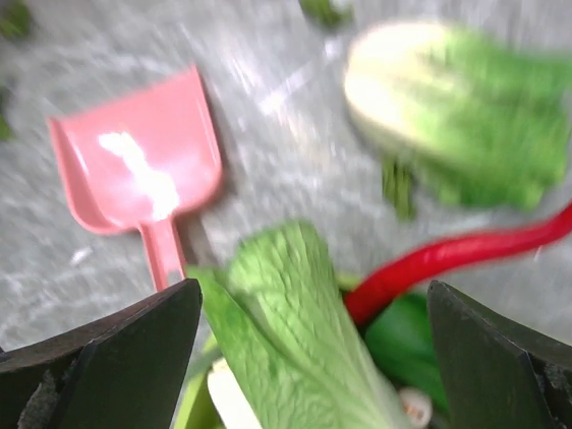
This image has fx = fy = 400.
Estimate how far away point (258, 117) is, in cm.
36.3
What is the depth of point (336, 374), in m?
0.218
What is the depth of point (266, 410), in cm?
22.5
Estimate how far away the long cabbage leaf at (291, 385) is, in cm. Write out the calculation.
Actual span ≈ 7.4 cm
Edges: (250, 406), (366, 350)
Span in the image = sqrt((366 - 250)^2 + (406 - 350)^2) = 129 px
Distance from the camera = focal length * actual span / span in the image = 400 * 7.4 / 129 = 22.9 cm
